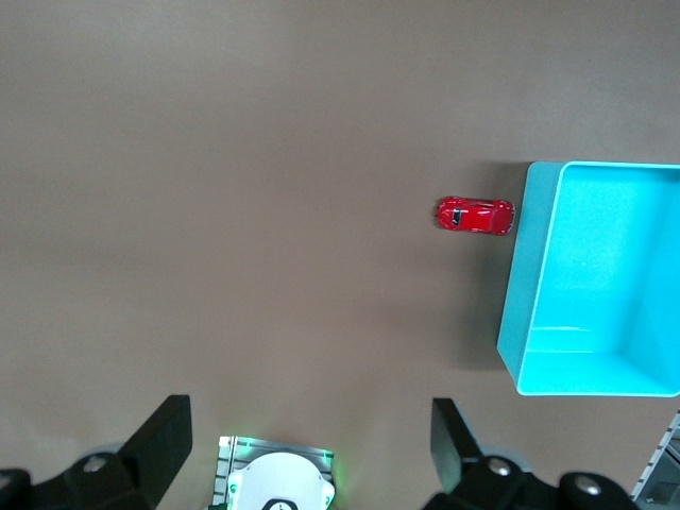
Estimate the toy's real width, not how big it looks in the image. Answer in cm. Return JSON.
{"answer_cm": 4.7}

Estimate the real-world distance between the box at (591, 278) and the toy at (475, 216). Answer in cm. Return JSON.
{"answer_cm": 23.0}

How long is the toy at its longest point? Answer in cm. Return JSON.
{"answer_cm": 10.9}

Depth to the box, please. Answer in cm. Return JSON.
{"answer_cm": 62.8}

